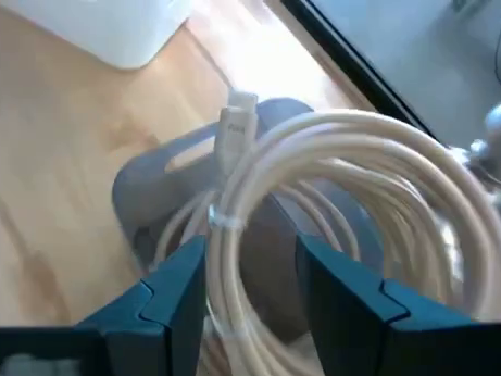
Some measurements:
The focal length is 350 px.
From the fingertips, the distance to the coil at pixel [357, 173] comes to 9 centimetres.
